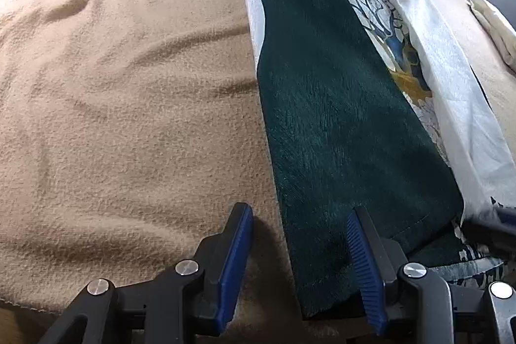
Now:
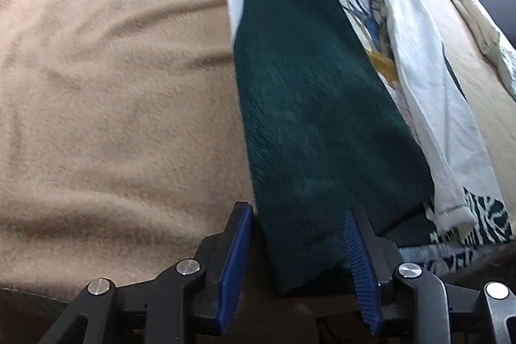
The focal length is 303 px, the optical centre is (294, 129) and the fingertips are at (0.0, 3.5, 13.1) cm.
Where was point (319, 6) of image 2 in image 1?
[340, 27]
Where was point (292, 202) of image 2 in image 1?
[319, 226]
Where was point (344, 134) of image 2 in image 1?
[371, 156]
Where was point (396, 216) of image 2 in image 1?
[424, 235]
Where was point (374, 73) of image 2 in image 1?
[399, 92]
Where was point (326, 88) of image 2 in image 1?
[351, 110]
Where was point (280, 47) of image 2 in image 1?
[303, 72]
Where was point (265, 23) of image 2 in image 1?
[287, 47]
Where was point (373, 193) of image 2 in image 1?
[400, 213]
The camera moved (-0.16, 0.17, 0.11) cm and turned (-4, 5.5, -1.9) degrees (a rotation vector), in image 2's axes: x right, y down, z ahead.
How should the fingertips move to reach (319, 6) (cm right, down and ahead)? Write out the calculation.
Same point in image 1: (340, 27)
Lens distortion: small
With the camera's turn undone = (340, 27) rotated by (4, -5.5, 1.9) degrees = (315, 5)
Disparity in x = 315 - 319 = -4 px, too small to triangulate
Depth: about 21.0 cm
Right of the camera: about 1.8 cm
Down from the camera: about -9.1 cm
Offset = (right, down, depth) - fingertips = (1.8, -9.1, 21.0) - (0.0, 3.5, 13.1) = (1.8, -12.6, 7.9) cm
Between the fingers? no
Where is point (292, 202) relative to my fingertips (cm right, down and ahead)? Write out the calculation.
Same point in image 1: (319, 226)
Lens distortion: small
With the camera's turn undone = (319, 226) rotated by (4, -5.5, 1.9) degrees = (287, 203)
Disparity in x = 287 - 292 = -5 px, too small to triangulate
Depth: about 12.7 cm
Right of the camera = (x - centre x) * depth / focal length = (292 - 294) * 12.7 / 303 = -0.1 cm
Down from the camera = (y - centre y) * depth / focal length = (202 - 129) * 12.7 / 303 = 3.1 cm
Offset = (right, down, depth) - fingertips = (-0.1, 3.1, 12.7) - (0.0, 3.5, 13.1) = (-0.1, -0.4, -0.4) cm
Between the fingers? yes
